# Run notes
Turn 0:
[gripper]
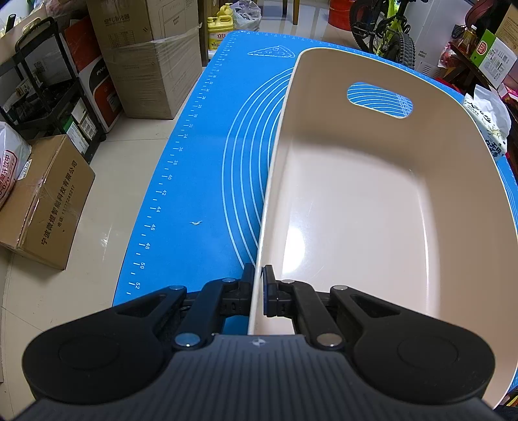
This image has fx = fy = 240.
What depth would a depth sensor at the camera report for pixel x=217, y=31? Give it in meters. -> 1.040 m.
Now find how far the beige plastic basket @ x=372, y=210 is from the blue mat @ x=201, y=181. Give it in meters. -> 0.189 m.
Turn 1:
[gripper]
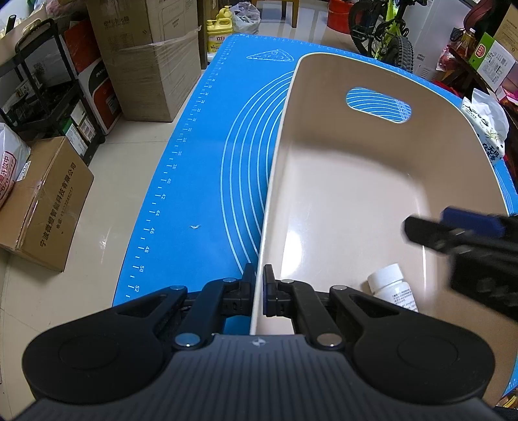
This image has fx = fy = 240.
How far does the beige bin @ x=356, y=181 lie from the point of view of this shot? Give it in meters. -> 0.270 m.
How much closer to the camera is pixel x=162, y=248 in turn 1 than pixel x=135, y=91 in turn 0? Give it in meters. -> 0.566 m.
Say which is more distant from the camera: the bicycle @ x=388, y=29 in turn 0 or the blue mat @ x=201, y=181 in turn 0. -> The bicycle.
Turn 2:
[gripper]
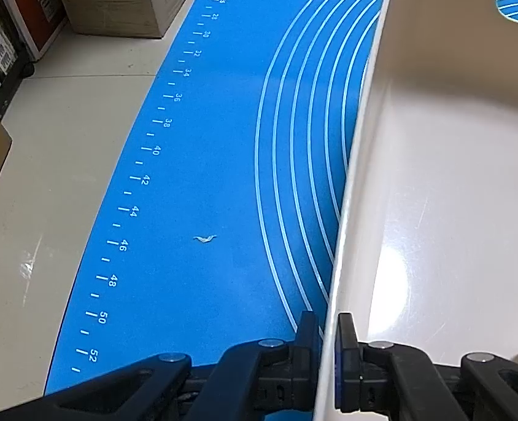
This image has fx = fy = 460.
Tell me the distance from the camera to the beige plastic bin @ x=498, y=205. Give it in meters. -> 0.235 m.
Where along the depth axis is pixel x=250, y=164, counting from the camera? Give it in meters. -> 0.254 m.
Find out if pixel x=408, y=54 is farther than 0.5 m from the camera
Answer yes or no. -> No.
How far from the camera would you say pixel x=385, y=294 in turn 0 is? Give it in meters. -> 0.206 m.
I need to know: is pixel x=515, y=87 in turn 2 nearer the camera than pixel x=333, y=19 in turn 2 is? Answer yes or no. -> Yes.
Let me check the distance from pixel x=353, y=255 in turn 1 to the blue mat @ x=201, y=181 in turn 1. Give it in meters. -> 0.177 m.
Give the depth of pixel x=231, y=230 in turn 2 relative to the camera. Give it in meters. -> 0.236 m.
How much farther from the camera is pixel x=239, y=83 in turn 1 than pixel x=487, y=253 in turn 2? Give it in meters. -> 0.119 m.
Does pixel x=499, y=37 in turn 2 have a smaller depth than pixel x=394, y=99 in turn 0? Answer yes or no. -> Yes.
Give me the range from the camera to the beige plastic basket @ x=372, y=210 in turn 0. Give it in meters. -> 0.247 m.
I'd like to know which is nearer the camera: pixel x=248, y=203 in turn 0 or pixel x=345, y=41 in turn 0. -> Pixel x=248, y=203 in turn 0.
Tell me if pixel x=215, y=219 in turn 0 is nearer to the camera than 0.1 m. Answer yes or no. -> No.
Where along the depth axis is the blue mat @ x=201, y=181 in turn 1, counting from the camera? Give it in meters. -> 0.253 m.
